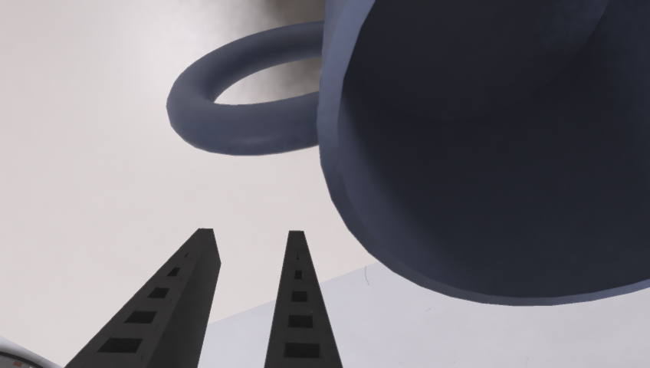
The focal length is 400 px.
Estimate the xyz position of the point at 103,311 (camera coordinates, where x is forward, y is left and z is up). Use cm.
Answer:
(23.1, 12.9, -7.4)

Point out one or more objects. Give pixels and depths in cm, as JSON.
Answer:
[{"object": "mug", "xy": [461, 137], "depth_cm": 13.4}]

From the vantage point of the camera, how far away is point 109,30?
0.13m

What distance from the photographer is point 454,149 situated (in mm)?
128

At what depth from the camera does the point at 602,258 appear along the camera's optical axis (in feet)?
0.28

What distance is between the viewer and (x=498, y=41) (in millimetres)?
126

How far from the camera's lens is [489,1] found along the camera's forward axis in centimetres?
11.9

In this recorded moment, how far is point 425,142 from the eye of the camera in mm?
129

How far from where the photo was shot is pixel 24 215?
0.18 metres

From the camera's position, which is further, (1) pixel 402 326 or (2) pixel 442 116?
(1) pixel 402 326

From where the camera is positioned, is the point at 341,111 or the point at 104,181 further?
the point at 104,181

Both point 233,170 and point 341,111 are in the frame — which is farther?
point 233,170

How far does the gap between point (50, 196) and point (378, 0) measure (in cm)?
16.2

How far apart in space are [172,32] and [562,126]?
0.13m

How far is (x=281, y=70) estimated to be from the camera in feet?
0.45

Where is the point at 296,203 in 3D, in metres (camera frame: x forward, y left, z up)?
(0.176, 0.013, -0.009)

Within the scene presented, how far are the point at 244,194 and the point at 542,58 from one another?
124 mm

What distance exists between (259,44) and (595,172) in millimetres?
94
